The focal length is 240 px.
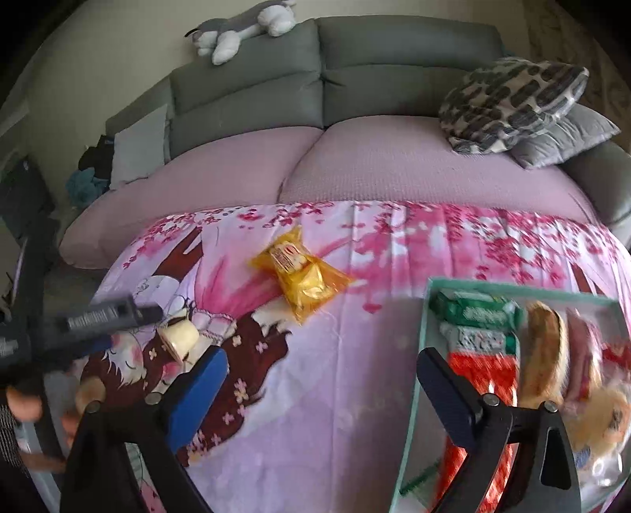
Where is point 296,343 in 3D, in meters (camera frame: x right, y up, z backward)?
(-0.021, -0.059, -0.215)

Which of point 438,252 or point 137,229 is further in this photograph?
point 137,229

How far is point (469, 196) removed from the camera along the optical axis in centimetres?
32.0

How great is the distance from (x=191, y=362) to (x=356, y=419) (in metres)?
0.173

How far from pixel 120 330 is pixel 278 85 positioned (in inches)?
38.77

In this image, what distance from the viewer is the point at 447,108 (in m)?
0.444

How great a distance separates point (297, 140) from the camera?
2.221 feet

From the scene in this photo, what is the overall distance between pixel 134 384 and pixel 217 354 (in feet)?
0.728

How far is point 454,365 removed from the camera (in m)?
0.145

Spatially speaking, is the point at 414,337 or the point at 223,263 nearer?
the point at 414,337

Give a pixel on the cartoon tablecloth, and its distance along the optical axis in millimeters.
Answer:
(316,395), 182 millimeters

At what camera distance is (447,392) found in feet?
0.253

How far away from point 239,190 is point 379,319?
0.418 meters

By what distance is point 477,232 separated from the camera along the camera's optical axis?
0.265m

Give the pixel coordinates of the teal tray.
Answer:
(418,391)

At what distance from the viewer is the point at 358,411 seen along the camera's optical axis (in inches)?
6.56

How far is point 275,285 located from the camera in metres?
0.266

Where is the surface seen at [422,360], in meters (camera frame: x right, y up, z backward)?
(0.048, -0.038, -0.101)

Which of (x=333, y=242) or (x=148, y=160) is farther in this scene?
(x=148, y=160)
